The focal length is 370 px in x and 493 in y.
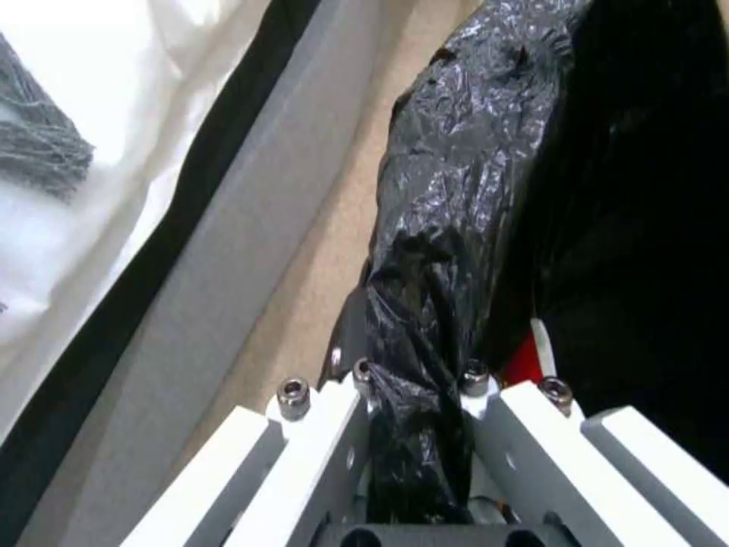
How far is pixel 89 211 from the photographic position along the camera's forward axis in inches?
10.03

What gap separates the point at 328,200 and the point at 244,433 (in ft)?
2.001

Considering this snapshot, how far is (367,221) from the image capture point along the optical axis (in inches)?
25.12

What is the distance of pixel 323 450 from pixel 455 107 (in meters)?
0.094

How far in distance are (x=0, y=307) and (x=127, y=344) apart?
175 mm

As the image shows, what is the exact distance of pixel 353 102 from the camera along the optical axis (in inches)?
27.89

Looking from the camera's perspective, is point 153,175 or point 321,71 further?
point 321,71

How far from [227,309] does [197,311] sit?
0.054 m

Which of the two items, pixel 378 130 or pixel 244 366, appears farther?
pixel 378 130

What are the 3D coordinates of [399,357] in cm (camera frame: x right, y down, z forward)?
(0.9, 1.6, 10.0)

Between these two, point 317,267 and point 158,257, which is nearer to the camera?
point 158,257

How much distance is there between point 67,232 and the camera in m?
0.245

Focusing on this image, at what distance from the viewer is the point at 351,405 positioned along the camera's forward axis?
0.296 ft

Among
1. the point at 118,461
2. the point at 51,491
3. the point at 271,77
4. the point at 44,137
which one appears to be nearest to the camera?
the point at 44,137

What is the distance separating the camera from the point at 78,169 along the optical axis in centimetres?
23.9

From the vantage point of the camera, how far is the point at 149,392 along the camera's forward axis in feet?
1.440

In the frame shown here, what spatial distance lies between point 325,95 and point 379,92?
0.694ft

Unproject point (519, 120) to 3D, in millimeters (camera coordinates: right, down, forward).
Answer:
(50, -38, 121)

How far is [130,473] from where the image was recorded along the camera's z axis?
0.447m

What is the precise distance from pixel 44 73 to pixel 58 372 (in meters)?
0.189

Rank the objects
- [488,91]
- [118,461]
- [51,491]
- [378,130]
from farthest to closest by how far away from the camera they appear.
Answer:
[378,130] > [118,461] > [51,491] > [488,91]

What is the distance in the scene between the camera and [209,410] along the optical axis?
53.8 centimetres

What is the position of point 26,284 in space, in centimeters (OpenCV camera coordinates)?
(-21.3, 0.3, 23.0)
